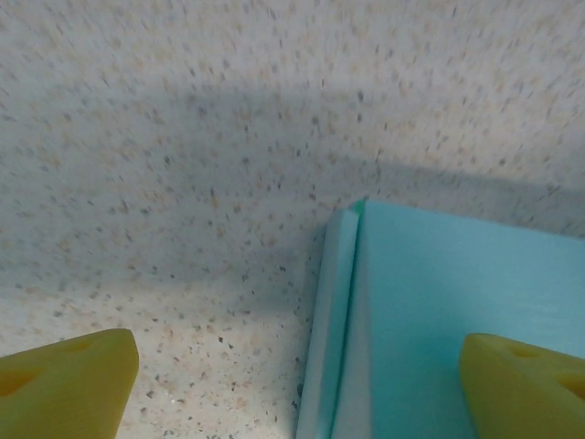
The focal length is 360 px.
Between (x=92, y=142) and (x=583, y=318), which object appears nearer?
(x=583, y=318)

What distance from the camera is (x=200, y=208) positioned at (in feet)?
0.54

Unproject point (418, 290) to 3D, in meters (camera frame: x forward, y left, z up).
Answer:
(0.113, -0.040, -0.023)

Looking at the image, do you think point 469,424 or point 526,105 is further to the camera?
point 526,105

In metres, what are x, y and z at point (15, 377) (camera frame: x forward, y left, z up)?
(0.071, 0.056, -0.032)

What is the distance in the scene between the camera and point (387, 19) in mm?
185

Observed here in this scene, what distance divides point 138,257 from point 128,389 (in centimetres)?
7.6

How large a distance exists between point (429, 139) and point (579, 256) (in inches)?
3.18

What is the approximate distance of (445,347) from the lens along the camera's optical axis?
0.344ft

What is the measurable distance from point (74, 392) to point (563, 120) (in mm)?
236

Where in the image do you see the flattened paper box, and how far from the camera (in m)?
[457,292], 0.115 m

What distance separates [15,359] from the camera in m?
0.07

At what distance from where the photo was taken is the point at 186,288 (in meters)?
0.16

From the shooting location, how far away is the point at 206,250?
0.16m

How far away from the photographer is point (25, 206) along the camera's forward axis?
0.515 feet

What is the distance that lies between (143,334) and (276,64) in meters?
0.14

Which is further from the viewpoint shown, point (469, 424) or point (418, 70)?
point (418, 70)

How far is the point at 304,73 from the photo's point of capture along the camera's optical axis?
0.581 feet
